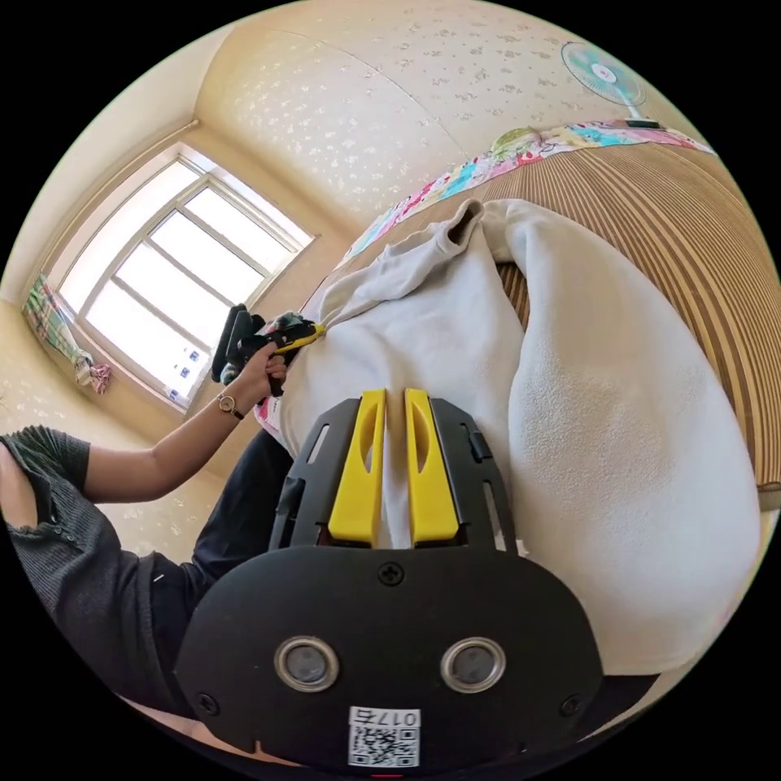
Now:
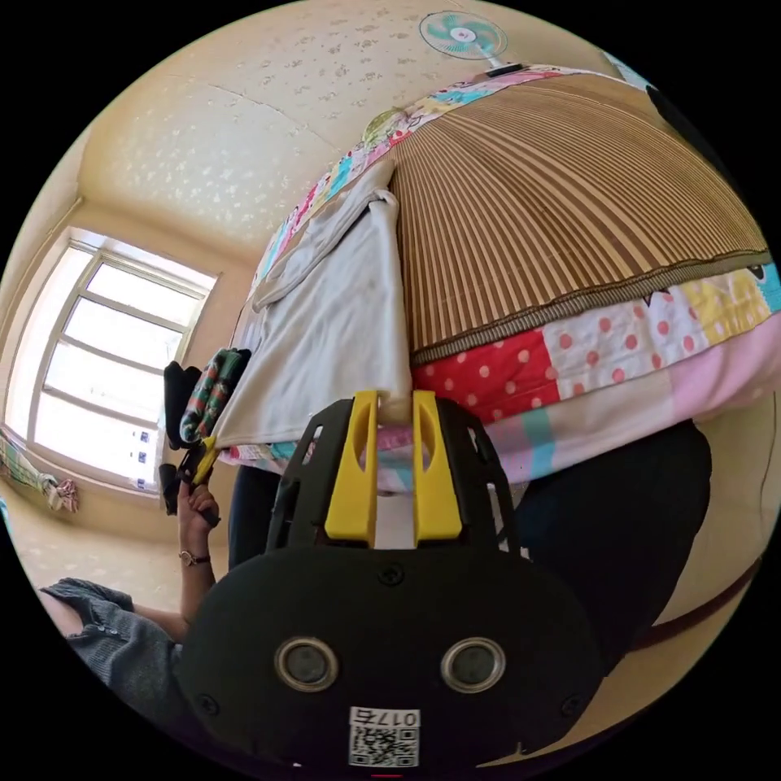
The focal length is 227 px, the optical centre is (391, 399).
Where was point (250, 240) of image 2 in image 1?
[357, 213]
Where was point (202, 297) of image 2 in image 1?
[295, 251]
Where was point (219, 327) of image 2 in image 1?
[300, 284]
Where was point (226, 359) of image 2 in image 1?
[292, 325]
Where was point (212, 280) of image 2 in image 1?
[309, 238]
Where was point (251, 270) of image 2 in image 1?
[348, 242]
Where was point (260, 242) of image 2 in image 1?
[365, 218]
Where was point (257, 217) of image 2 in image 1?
[368, 194]
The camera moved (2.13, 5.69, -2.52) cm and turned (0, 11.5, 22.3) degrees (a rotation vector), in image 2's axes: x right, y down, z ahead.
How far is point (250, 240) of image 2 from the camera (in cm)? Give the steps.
Same point in image 1: (357, 213)
Lens distortion: too large to triangulate
Estimated depth ≈ 152.7 cm
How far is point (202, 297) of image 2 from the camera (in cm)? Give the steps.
Same point in image 1: (295, 251)
Lens distortion: too large to triangulate
Estimated depth ≈ 159.1 cm
